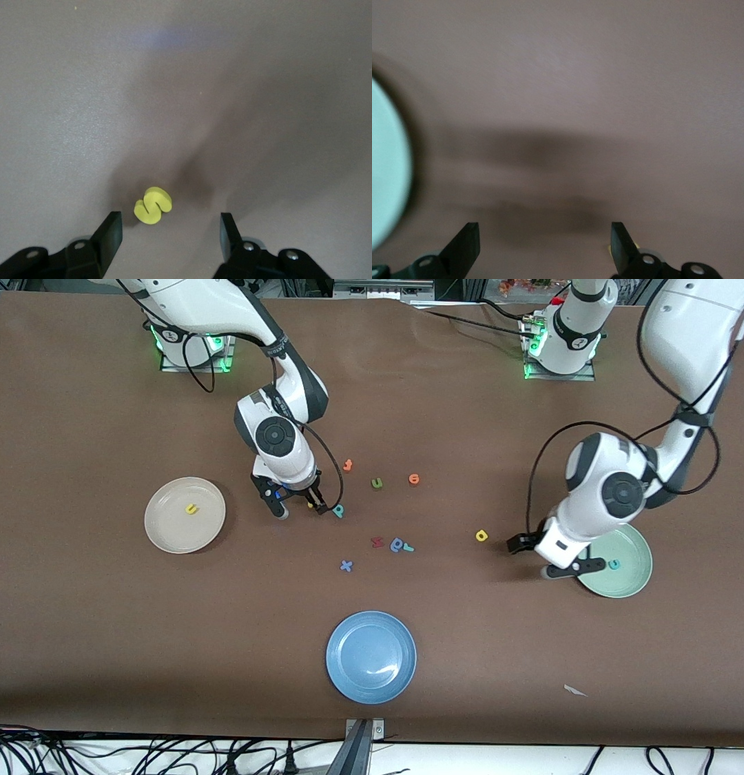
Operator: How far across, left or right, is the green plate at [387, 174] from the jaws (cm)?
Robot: Close to 13.7 cm left.
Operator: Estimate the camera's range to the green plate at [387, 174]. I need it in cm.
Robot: About 19.0 cm.
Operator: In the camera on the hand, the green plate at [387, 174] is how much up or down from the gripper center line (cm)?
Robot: Jog 3.2 cm up.
